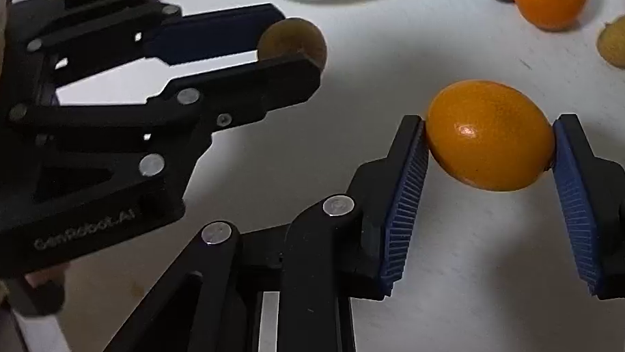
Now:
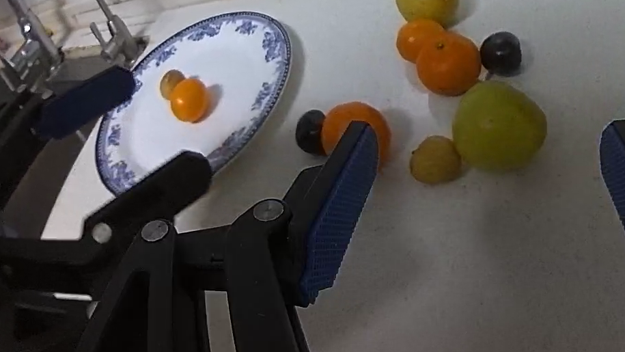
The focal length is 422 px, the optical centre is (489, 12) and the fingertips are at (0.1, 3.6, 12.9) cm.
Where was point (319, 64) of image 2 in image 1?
out of view
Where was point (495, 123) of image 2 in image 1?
out of view
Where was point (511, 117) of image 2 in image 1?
out of view
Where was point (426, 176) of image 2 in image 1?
[610, 52]
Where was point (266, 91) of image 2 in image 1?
out of view
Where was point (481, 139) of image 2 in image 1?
out of view
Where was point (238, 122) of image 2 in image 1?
out of view
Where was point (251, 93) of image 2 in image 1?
out of view
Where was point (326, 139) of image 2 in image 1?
out of view
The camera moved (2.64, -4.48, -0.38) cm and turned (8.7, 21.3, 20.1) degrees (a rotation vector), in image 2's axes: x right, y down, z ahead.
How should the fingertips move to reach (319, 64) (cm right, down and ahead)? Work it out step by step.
Match in image 1: out of view, so can't triangulate
Estimated depth: about 31.0 cm
Right of the camera: about -13.3 cm
Down from the camera: about 4.0 cm
Offset = (right, down, depth) - fingertips = (-13.3, 4.0, 31.0) - (0.1, 3.6, 12.9) = (-13.4, 0.4, 18.1) cm
If I closed now, would that point be between the fingertips? no
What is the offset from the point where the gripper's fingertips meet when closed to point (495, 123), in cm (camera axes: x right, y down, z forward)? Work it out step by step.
Match in image 1: out of view, so can't triangulate
Estimated depth: about 19.5 cm
Right of the camera = (x - centre x) * depth / focal length = (495 - 489) * 19.5 / 422 = 0.3 cm
Down from the camera = (y - centre y) * depth / focal length = (123 - 12) * 19.5 / 422 = 5.1 cm
Offset = (right, down, depth) - fingertips = (0.3, 5.1, 19.5) - (0.1, 3.6, 12.9) = (0.2, 1.5, 6.6) cm
If I closed now, would that point be between the fingertips? no
